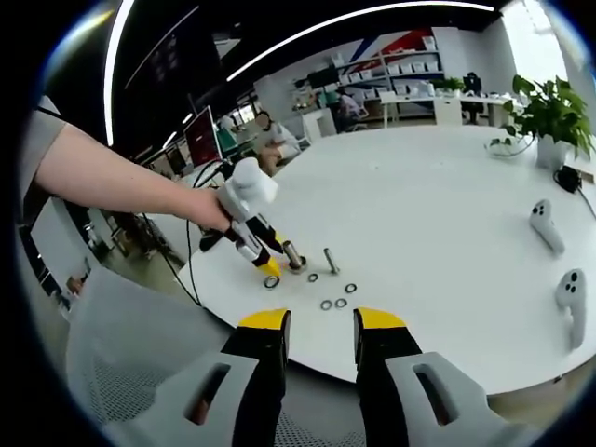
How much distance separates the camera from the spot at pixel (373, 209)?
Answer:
Approximately 44.9 centimeters.
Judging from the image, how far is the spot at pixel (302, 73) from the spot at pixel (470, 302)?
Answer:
Approximately 569.5 centimeters.
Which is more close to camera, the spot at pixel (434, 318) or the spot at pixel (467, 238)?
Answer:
The spot at pixel (434, 318).
